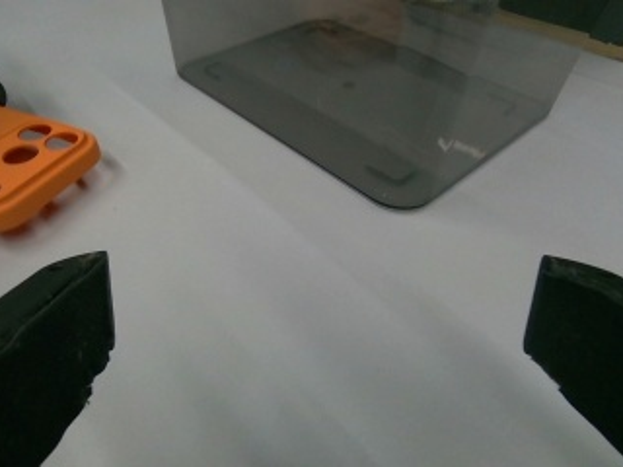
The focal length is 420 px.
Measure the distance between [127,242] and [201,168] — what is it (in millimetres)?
63

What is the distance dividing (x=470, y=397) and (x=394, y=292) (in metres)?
0.049

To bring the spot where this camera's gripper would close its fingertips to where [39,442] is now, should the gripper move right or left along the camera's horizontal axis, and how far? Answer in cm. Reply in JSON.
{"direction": "left", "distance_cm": 4.1}

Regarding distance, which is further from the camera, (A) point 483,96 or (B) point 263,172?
(B) point 263,172

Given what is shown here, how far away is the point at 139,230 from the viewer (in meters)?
0.202

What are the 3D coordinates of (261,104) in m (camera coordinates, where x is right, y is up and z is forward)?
(-0.030, 0.078, 0.255)

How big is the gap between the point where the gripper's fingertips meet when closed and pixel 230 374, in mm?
67

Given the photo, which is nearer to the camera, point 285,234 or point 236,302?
point 236,302

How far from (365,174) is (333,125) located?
0.030 m

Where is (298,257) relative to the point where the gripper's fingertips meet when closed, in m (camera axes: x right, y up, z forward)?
(-0.005, -0.005, 0.081)

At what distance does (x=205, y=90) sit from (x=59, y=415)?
0.267m

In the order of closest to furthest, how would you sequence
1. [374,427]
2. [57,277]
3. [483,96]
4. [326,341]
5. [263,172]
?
[57,277]
[374,427]
[326,341]
[483,96]
[263,172]

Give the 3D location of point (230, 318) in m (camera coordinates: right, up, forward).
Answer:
(-0.033, -0.034, 0.170)

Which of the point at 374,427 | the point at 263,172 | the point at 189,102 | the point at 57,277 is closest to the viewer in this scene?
the point at 57,277

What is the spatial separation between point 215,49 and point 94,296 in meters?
0.227

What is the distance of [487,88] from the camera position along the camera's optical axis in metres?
0.189

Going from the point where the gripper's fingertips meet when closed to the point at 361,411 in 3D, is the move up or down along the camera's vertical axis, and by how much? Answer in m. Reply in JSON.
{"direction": "down", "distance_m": 0.055}

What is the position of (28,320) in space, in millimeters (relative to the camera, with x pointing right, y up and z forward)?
(-42, -13, 59)

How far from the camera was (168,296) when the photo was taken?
0.577ft

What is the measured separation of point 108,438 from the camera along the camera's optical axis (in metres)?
0.135

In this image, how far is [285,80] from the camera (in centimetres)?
22.7

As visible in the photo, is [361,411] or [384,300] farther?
[384,300]

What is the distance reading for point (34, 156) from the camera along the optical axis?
20.8cm

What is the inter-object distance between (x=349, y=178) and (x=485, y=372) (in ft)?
0.375

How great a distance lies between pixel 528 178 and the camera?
0.240 metres

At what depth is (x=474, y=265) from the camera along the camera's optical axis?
195 millimetres

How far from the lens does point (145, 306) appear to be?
0.172 metres
